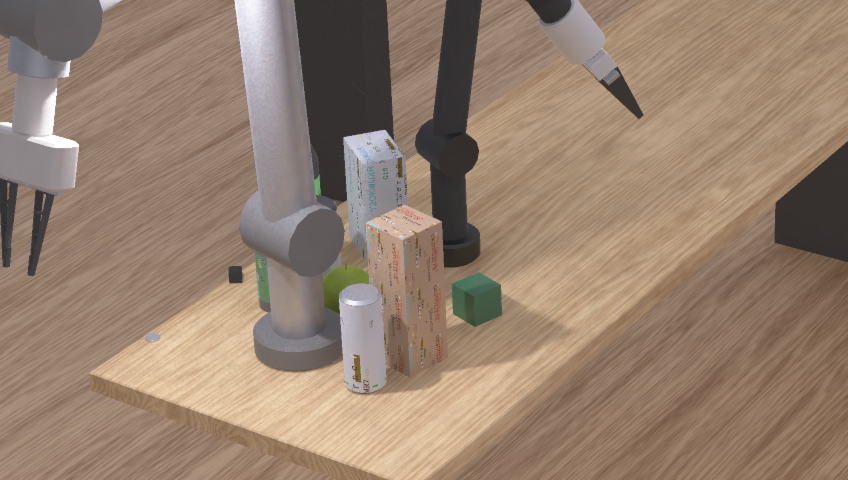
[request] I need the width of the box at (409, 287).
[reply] 8 centimeters
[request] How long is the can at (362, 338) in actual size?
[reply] 14 centimeters
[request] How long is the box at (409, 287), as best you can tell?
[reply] 22 centimeters
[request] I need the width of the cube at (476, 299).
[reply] 6 centimeters
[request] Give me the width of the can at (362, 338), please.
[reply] 5 centimeters
